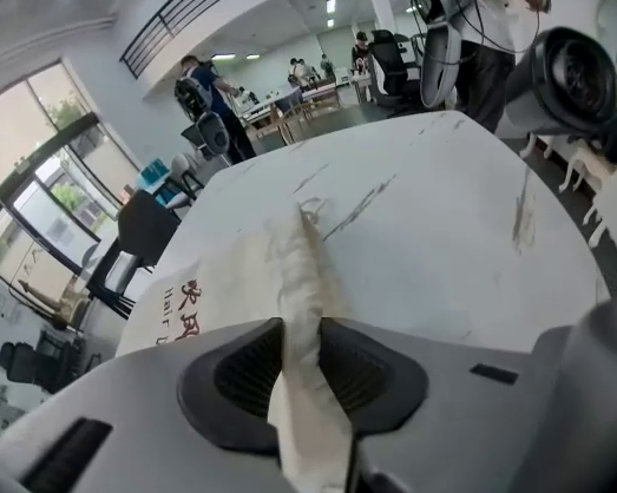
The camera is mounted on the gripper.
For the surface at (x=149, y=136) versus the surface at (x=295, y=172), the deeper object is the surface at (x=149, y=136).
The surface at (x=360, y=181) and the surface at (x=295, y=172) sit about 13.8 cm from each other.
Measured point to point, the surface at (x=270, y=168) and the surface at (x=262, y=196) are 10.5 cm apart.
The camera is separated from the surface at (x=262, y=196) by 32.2 cm.
